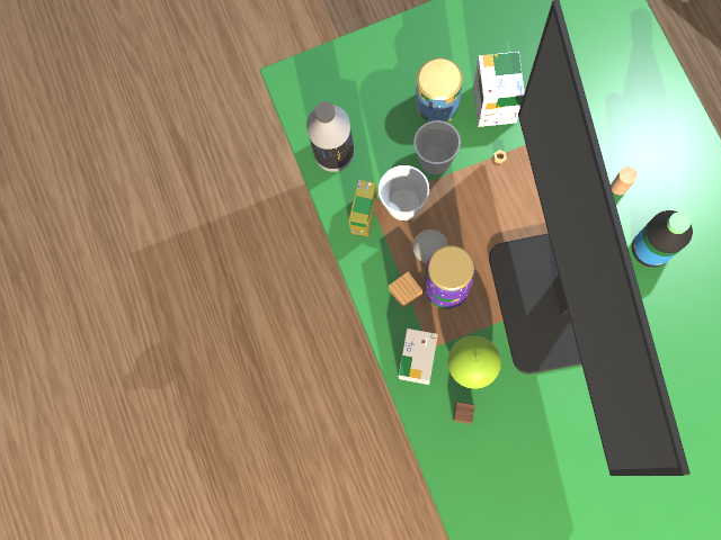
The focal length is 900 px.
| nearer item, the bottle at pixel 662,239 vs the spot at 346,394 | the bottle at pixel 662,239 |
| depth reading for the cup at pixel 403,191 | 1.52 metres |
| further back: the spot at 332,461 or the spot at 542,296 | the spot at 332,461 |
